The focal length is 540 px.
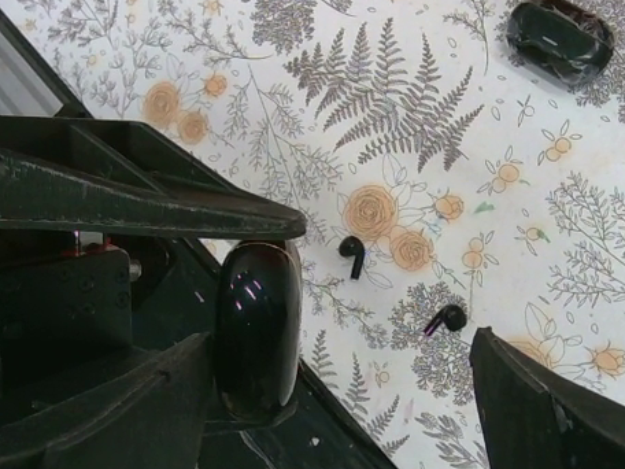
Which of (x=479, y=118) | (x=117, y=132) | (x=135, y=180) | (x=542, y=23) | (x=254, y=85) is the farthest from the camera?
(x=254, y=85)

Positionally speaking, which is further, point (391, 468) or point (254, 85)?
point (254, 85)

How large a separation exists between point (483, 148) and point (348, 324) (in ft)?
0.501

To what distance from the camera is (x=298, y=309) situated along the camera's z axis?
14.8 cm

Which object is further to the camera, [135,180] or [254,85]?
[254,85]

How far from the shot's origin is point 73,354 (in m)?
0.192

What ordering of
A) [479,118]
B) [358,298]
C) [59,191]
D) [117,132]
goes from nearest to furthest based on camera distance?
[59,191], [117,132], [479,118], [358,298]

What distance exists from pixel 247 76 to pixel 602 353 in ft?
1.080

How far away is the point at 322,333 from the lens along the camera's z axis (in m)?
0.394

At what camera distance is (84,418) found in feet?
0.285

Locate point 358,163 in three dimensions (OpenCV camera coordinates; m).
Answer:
(0.034, -0.051, 0.394)

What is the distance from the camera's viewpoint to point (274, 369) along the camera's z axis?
143 millimetres

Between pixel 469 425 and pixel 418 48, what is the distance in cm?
26.1

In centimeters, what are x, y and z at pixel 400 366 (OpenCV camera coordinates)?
(6.2, 9.2, 36.6)

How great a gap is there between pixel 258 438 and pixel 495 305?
0.208m

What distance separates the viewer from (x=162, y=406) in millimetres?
108

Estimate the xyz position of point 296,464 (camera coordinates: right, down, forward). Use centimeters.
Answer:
(-1.2, 17.3, 39.5)

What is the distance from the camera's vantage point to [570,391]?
95 mm

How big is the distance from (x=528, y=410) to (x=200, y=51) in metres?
0.432

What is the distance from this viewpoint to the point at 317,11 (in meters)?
0.421

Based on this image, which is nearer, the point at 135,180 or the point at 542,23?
the point at 135,180

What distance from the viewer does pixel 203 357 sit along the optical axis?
0.138 meters

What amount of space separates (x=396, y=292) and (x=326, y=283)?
5.4cm
